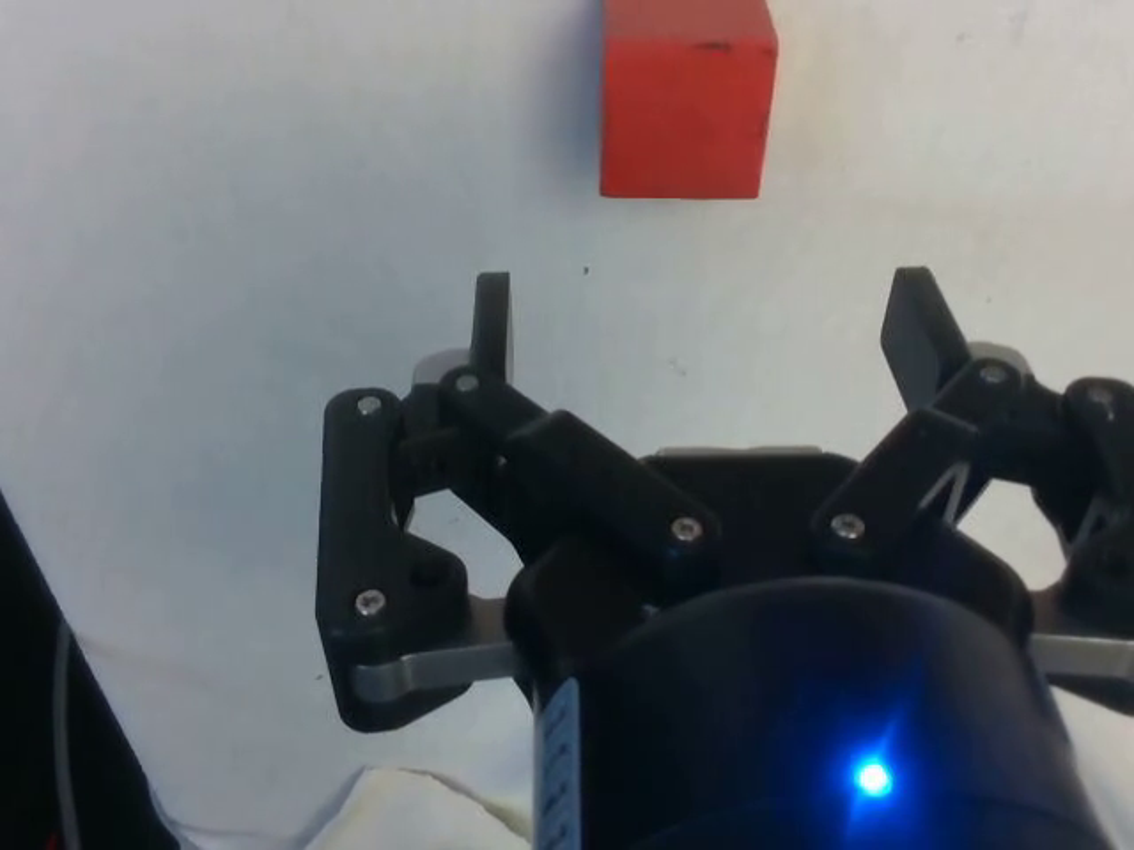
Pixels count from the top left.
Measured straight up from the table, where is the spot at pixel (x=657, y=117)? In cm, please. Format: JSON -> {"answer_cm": 5.1}
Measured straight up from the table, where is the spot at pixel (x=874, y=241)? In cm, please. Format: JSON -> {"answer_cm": 0.0}
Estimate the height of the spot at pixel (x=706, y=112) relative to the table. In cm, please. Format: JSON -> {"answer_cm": 5.1}
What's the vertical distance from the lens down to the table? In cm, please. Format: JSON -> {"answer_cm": 34.6}
